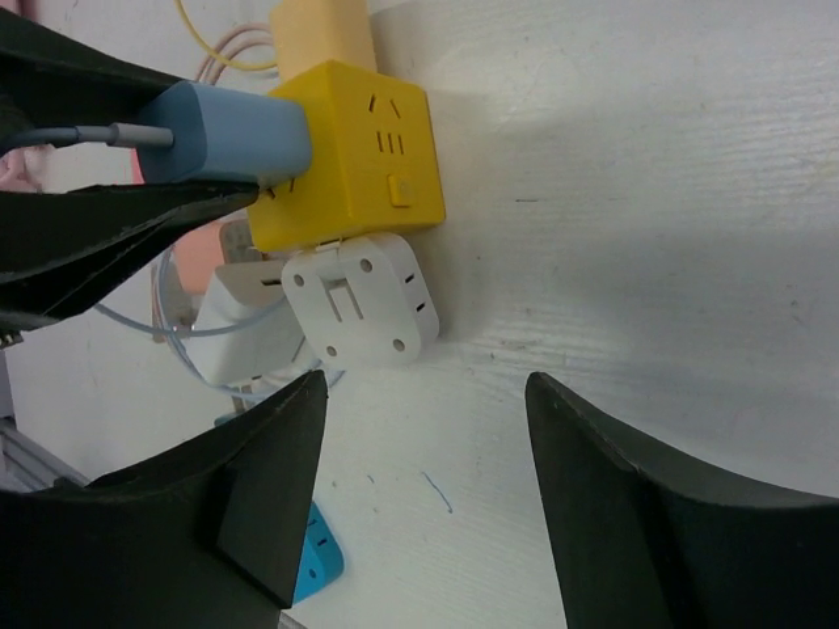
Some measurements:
In the camera's view, should the gripper head right or left to get from the yellow cube socket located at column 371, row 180 to the blue charger plug located at column 234, row 136?
Options: left | right
Answer: left
If this photo is mirrored horizontally, which side of the blue charger plug located at column 234, row 136 will the yellow cube socket be on, right or left?
Options: right | left
Answer: left
Picture a shutter sliding down over the image from the top. Which gets covered first: the yellow cube socket or the yellow plug located at column 312, row 32?
Options: the yellow cube socket | the yellow plug
Answer: the yellow plug
